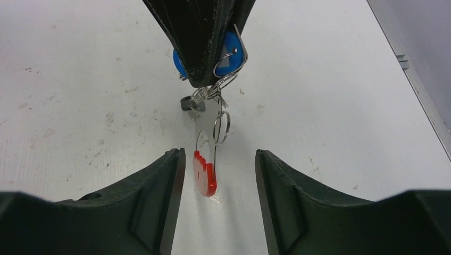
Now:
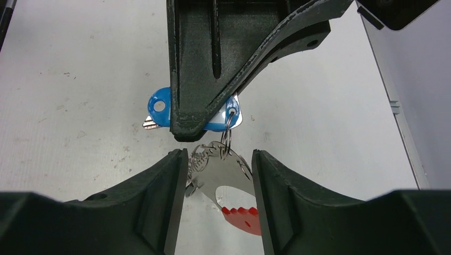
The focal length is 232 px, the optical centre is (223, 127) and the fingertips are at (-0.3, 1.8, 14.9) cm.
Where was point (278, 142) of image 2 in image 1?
[274, 114]
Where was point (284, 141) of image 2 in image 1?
[280, 112]
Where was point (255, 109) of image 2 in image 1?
[243, 81]
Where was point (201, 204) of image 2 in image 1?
[198, 196]
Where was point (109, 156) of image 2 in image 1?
[82, 152]
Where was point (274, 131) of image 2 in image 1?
[267, 103]
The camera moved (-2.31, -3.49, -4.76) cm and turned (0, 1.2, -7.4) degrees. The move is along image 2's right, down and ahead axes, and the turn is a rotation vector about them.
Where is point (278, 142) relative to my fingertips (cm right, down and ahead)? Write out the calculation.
In image 1: (274, 114)
Lens distortion: small
Corrected for the turn = (274, 114) rotated by (0, -1.2, 7.4) degrees = (270, 120)
Parallax in y = 120 - 142 = -22 px
Pixels from centre = 120 - 127 = -7 px
Depth = (focal length × move down - pixels from centre × move ahead) / parallax = (232 × (-3.49) - (-7) × (-4.76)) / (-22) = (-809.68 - 33.32) / (-22) = -843 / (-22) = 38.3 cm
Right of the camera = (x - centre x) × depth / focal length = (278 - 223) × 38.3 / 232 = 9.1 cm
Down from the camera = (y - centre y) × depth / focal length = (142 - 127) × 38.3 / 232 = 2.5 cm
Offset = (right, down, depth) - fingertips = (9.1, 2.5, 38.3) - (-0.3, 1.8, 14.9) = (9.4, 0.7, 23.4) cm
Is that point where the fingertips would close? no
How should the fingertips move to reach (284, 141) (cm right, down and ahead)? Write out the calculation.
In image 1: (280, 112)
Lens distortion: small
Corrected for the turn = (280, 112) rotated by (0, -1.2, 7.4) degrees = (276, 119)
Parallax in y = 119 - 141 = -22 px
Pixels from centre = 119 - 127 = -8 px
Depth = (focal length × move down - pixels from centre × move ahead) / parallax = (232 × (-3.49) - (-8) × (-4.76)) / (-22) = (-809.68 - 38.08) / (-22) = -847.76 / (-22) = 38.5 cm
Right of the camera = (x - centre x) × depth / focal length = (284 - 223) × 38.5 / 232 = 10.1 cm
Down from the camera = (y - centre y) × depth / focal length = (141 - 127) × 38.5 / 232 = 2.3 cm
Offset = (right, down, depth) - fingertips = (10.1, 2.3, 38.5) - (-0.3, 1.8, 14.9) = (10.4, 0.5, 23.6) cm
Is that point where the fingertips would close? no
